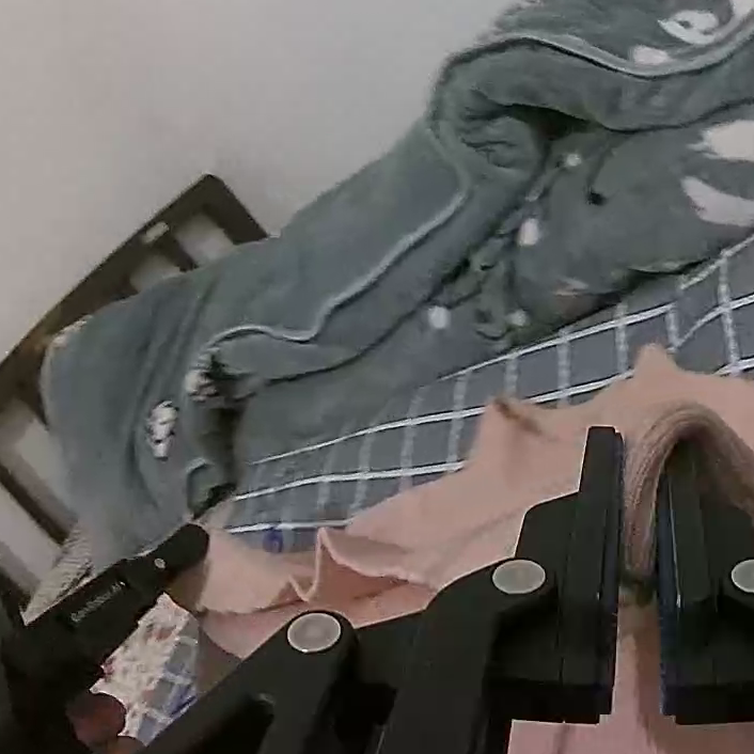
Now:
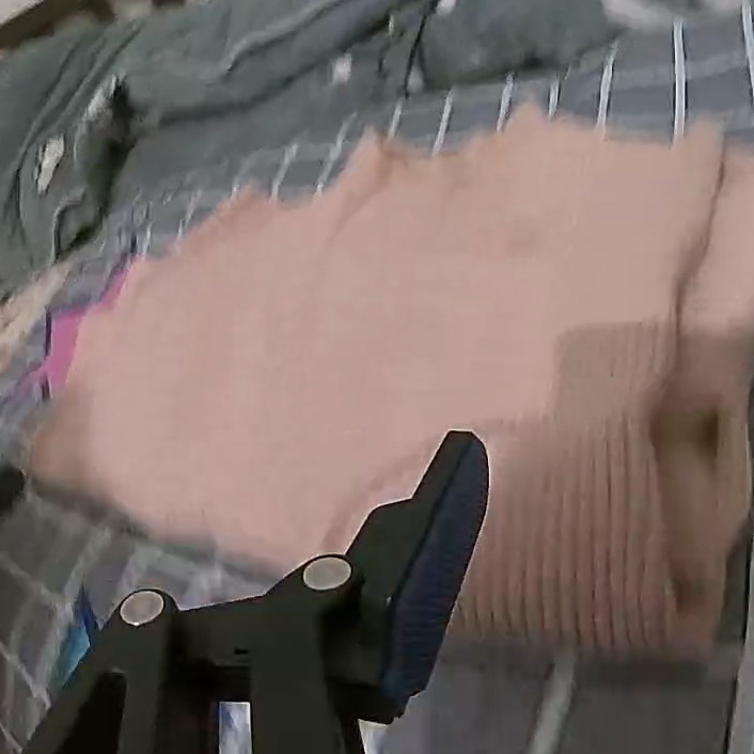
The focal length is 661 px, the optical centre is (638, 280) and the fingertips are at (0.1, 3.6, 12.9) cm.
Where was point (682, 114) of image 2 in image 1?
out of view
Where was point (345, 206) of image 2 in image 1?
[485, 480]
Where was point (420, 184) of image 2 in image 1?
[559, 447]
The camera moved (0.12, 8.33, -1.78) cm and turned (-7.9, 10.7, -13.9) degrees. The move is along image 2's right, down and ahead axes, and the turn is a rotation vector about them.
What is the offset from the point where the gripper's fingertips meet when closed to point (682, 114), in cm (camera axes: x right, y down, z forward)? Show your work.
Match in image 1: out of view, so can't triangulate
Depth ≈ 33.8 cm
Right of the camera ≈ 2.4 cm
Down from the camera ≈ -8.7 cm
From the fingertips = (right, down, depth) − fingertips = (2.4, -8.7, 33.8) − (0.1, 3.6, 12.9) = (2.3, -12.3, 20.9) cm
Is that point where the fingertips would close? no
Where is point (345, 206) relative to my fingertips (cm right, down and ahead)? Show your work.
Match in image 1: (485, 480)
Lens distortion: too large to triangulate
Depth ≈ 33.1 cm
Right of the camera ≈ -15.8 cm
Down from the camera ≈ -4.0 cm
From the fingertips = (right, down, depth) − fingertips = (-15.8, -4.0, 33.1) − (0.1, 3.6, 12.9) = (-15.9, -7.6, 20.2) cm
Is that point where the fingertips would close? no
